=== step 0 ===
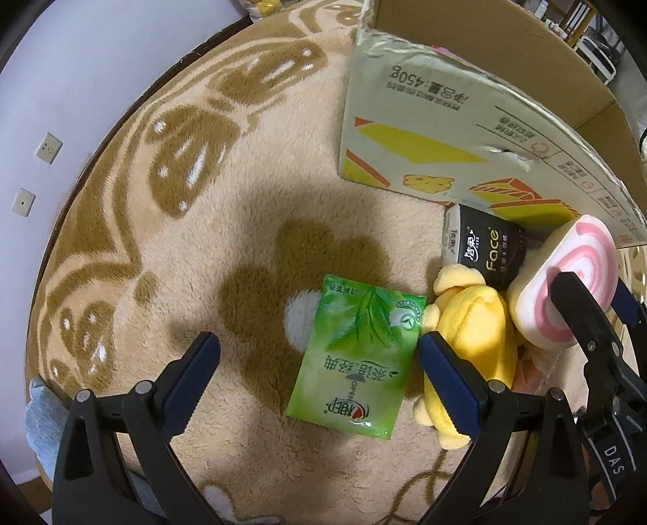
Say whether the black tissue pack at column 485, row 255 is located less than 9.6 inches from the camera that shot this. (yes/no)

yes

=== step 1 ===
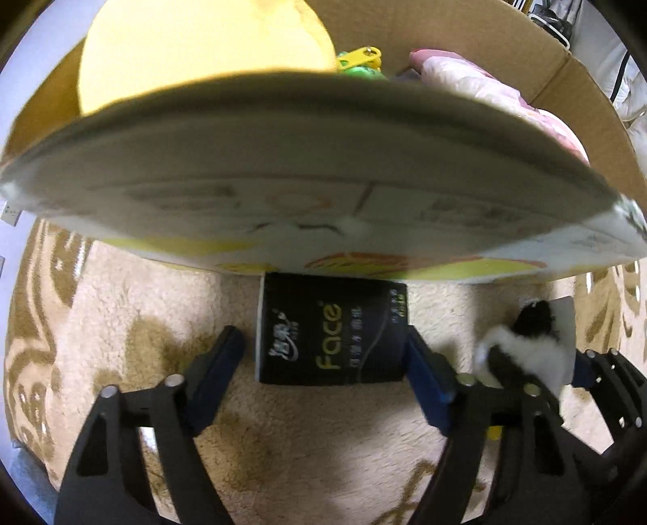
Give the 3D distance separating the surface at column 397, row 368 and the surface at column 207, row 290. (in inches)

3.4

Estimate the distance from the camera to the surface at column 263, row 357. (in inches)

3.4

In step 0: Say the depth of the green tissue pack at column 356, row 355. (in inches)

4.1

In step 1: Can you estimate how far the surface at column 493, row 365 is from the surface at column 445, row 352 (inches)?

1.0

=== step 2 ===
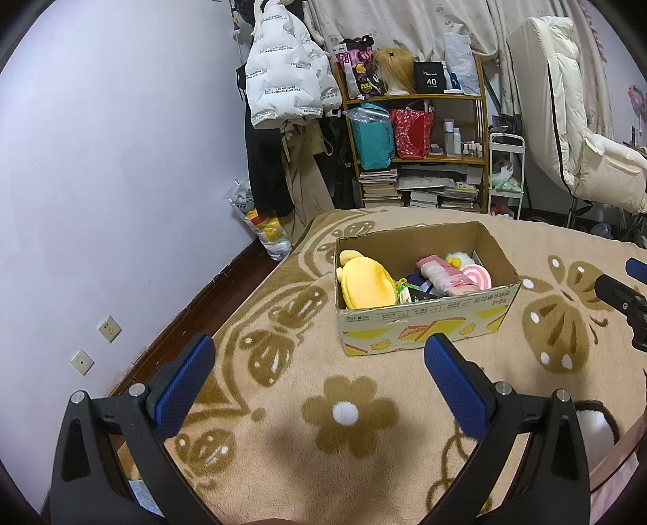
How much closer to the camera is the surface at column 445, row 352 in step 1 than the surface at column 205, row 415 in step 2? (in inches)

7.6

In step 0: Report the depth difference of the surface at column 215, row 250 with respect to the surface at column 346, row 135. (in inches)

1.7

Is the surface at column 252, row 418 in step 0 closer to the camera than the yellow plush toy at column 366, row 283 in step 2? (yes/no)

yes

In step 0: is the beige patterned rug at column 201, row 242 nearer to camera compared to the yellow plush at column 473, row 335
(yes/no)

no

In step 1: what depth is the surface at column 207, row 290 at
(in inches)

4.0

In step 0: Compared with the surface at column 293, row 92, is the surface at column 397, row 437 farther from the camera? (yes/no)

no

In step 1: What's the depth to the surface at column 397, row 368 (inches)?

3.7

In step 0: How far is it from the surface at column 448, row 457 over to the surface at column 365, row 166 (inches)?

8.2

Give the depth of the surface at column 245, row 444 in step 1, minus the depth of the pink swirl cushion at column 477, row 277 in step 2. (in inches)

-9.0

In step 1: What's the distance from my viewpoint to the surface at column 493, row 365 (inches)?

3.1

